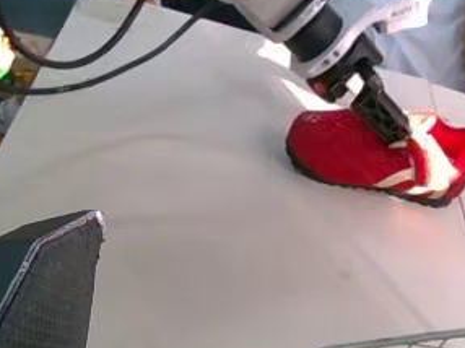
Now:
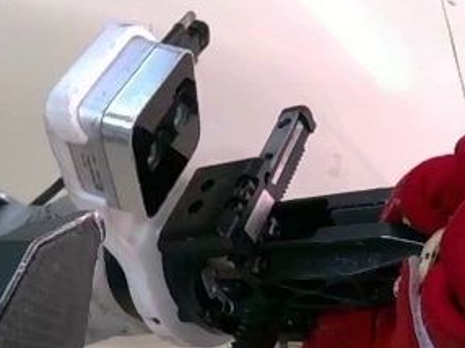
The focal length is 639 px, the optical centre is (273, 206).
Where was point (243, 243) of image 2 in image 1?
moved
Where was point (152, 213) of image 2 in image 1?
moved
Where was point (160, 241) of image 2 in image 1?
moved
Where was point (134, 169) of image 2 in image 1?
moved
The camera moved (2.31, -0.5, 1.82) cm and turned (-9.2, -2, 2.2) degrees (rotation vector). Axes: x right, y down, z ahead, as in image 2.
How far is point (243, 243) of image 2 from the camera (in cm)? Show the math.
Match in image 1: it moved, so can't triangulate
Depth ≈ 18.9 cm
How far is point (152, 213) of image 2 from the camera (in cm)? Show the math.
Match in image 1: it moved, so can't triangulate
Depth ≈ 19.1 cm
